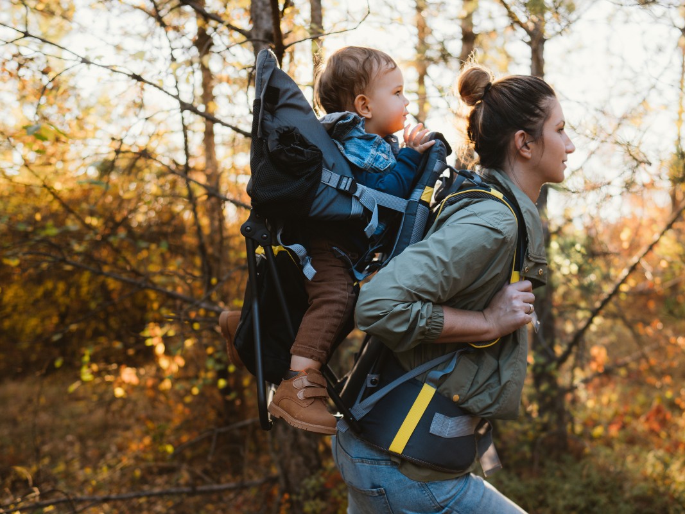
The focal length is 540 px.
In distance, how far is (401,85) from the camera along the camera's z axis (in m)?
1.95

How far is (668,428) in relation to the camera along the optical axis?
558 centimetres

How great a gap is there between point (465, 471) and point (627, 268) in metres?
2.74

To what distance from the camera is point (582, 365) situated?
466 cm

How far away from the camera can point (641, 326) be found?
6.64m

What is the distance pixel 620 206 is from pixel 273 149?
3.29 metres

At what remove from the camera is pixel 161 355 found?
14.0 feet

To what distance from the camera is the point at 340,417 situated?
1645mm

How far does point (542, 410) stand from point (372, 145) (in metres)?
3.54

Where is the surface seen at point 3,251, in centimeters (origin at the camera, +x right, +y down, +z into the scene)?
(-244, -4, 387)

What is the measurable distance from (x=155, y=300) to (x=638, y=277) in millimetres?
5517

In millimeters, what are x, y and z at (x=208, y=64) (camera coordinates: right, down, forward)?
(-825, -1183, 3309)

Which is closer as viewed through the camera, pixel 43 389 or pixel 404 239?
pixel 404 239

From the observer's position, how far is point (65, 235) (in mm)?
4675

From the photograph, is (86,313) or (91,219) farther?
(86,313)

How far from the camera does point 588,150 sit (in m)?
3.36

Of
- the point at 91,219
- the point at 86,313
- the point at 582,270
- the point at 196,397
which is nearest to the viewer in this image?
the point at 582,270

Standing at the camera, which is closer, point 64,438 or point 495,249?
point 495,249

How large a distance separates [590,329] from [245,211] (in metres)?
3.40

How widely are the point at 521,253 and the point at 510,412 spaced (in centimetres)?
46

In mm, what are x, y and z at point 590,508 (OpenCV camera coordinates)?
(1840, 1866, 3987)

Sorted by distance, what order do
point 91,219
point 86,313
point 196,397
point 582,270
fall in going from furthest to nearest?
point 86,313 → point 196,397 → point 91,219 → point 582,270

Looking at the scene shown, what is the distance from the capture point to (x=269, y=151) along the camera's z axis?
1.53 metres
